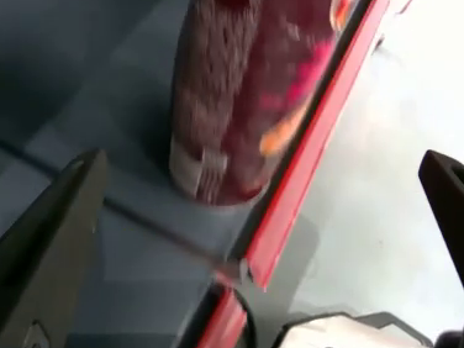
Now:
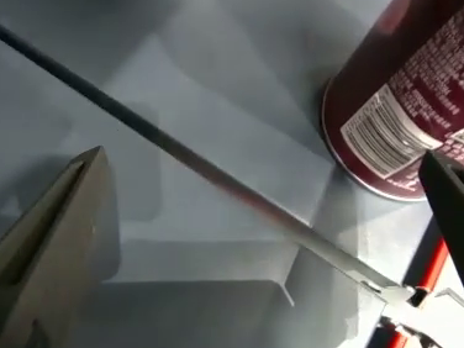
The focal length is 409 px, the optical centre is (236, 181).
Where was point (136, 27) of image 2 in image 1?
[40, 113]
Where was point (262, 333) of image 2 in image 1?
[120, 299]
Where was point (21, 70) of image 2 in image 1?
out of view
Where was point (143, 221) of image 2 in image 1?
hidden
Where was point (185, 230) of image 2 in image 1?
hidden
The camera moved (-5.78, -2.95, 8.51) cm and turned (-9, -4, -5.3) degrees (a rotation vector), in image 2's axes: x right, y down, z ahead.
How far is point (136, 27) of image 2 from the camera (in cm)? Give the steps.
In image 1: (40, 113)
Lens distortion: small
Corrected for the turn = (40, 113) rotated by (9, 4, 5.3) degrees = (77, 31)
Disparity in x = 77 - 136 = -59 px
Pixels from centre = 77 - 236 = -159 px
Depth = (focal length * move right - pixels from centre * move ahead) / disparity = (409 * (-5.78) - (-159) * 8.51) / (-59) = (-2364.02 - (-1353.09)) / (-59) = -1010.93 / (-59) = 17.1 cm
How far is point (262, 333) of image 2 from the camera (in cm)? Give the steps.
In image 1: (120, 299)
Lens distortion: small
Corrected for the turn = (120, 299) rotated by (9, 4, 5.3) degrees = (146, 221)
Disparity in x = 146 - 262 = -116 px
Pixels from centre = 146 - 236 = -90 px
Depth = (focal length * move right - pixels from centre * move ahead) / disparity = (409 * (-5.78) - (-90) * 8.51) / (-116) = (-2364.02 - (-765.9)) / (-116) = -1598.12 / (-116) = 13.8 cm
